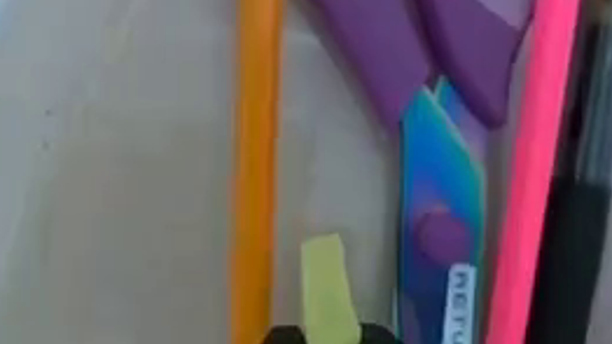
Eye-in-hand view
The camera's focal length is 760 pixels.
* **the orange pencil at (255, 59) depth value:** 5.2 inches.
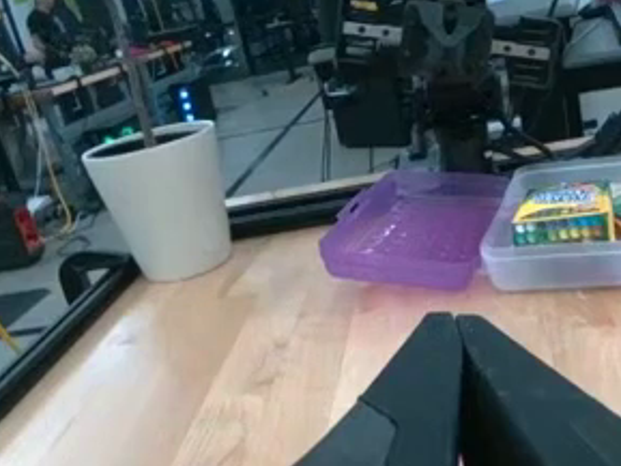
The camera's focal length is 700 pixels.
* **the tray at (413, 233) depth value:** 25.4 inches.
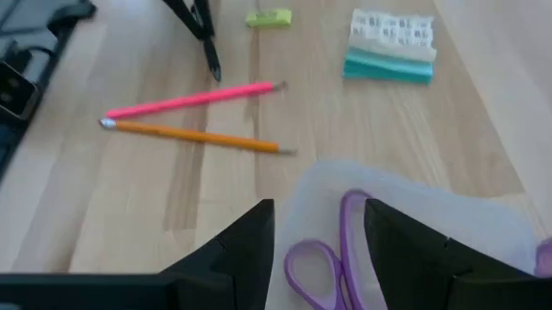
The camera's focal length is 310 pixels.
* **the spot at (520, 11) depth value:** 11.5 inches.
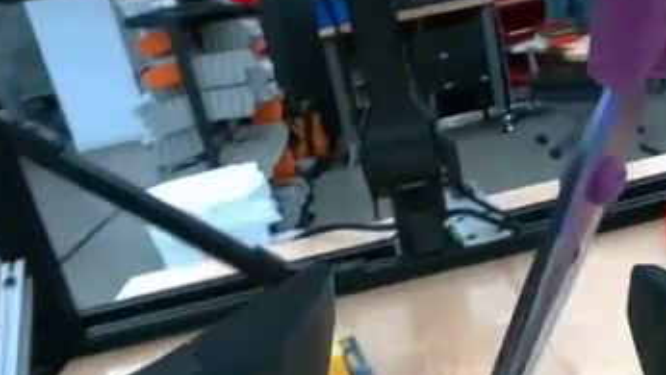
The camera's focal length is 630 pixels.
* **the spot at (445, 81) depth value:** 156.0 inches.
